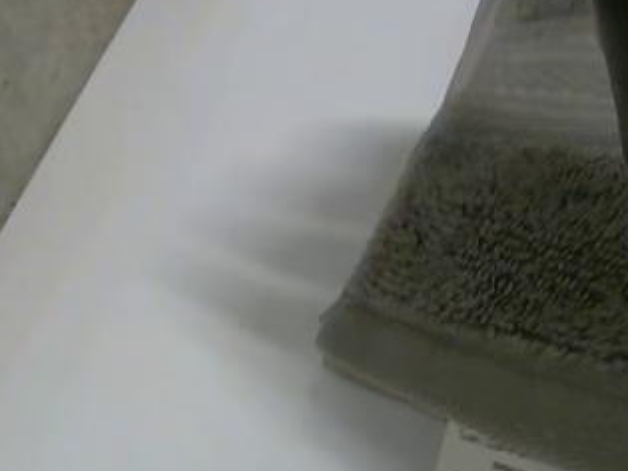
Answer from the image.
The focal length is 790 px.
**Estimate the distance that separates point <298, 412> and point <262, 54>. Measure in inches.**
7.4in

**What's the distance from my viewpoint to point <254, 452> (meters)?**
0.230m

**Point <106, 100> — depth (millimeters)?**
501mm

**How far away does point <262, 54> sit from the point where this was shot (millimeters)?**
357mm

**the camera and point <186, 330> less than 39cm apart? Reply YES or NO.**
YES

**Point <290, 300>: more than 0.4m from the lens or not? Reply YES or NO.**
NO

